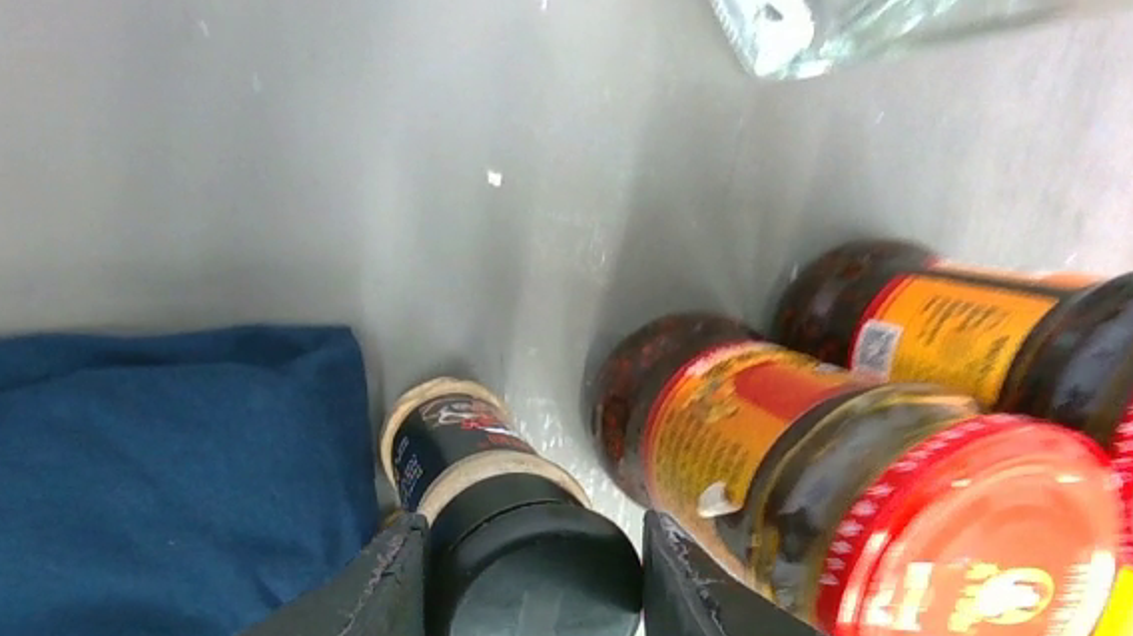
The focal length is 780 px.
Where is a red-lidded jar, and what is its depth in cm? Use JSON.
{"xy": [934, 531], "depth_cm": 13.4}
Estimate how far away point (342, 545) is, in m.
0.220
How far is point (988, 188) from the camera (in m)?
0.278
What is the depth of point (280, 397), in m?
0.203
